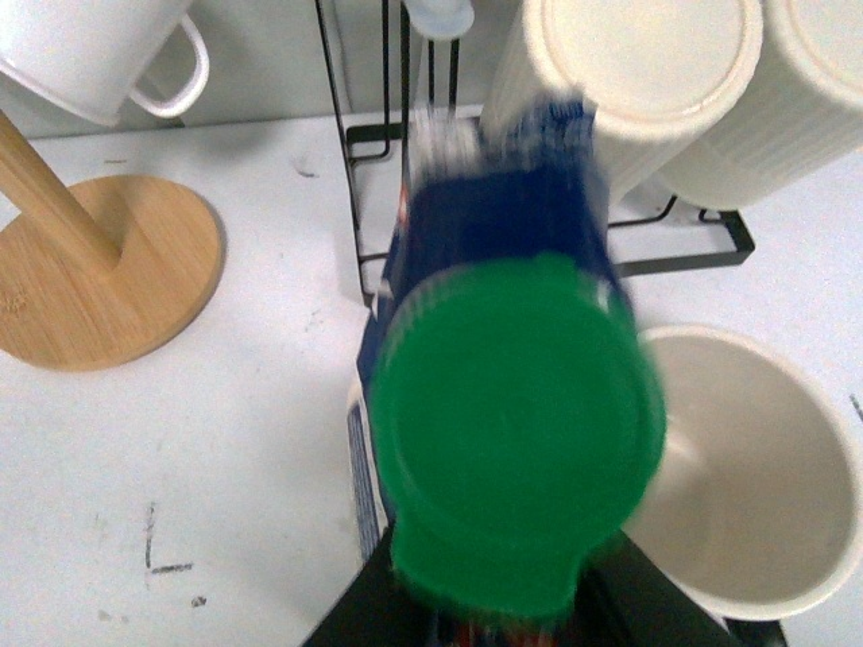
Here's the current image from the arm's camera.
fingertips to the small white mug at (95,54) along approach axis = 14 centimeters.
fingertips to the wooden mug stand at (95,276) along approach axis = 18 centimeters.
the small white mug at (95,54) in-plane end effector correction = Left by 13 centimeters, up by 6 centimeters.
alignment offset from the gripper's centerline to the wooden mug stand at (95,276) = Left by 19 centimeters, down by 5 centimeters.
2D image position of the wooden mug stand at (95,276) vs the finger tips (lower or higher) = Higher.
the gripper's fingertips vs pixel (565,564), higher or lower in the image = Higher.
